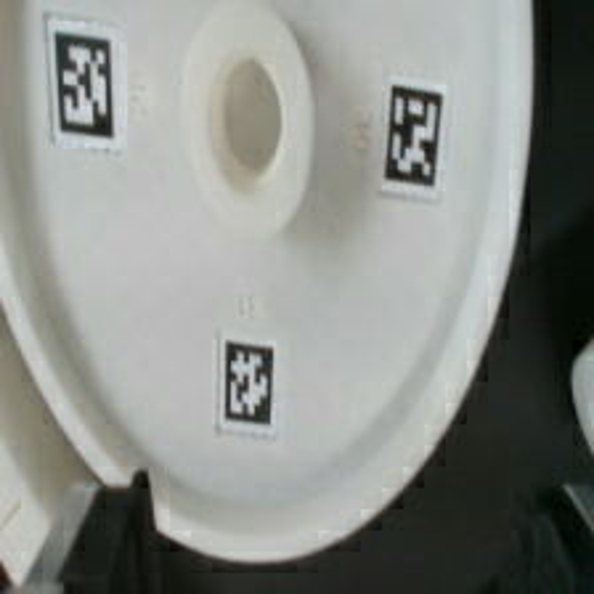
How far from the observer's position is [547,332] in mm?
178

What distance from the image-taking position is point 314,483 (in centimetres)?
17.9

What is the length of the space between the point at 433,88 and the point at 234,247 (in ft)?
0.27

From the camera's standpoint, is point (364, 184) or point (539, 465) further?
point (539, 465)

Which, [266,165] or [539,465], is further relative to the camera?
[539,465]

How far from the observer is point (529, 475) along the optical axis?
0.19m

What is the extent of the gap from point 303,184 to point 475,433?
99mm

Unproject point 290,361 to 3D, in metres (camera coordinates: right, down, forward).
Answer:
(-0.004, 0.016, 0.170)

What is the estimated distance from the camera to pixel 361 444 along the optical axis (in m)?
0.18

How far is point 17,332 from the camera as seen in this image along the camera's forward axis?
16.2 centimetres

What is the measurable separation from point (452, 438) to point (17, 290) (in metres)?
0.18

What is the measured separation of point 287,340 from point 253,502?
0.04 meters

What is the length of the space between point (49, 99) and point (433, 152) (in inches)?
5.56

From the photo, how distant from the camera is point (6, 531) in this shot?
0.15 meters

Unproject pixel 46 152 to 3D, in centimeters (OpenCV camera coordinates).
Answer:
(-9.3, -2.9, 15.3)

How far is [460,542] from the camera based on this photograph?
0.631 ft

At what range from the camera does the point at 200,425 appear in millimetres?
172

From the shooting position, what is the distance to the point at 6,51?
14.7 centimetres

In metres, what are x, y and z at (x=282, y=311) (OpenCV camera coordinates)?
(-0.008, 0.004, 0.166)

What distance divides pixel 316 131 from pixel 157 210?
6.2 centimetres

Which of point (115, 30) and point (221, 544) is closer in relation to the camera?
point (115, 30)
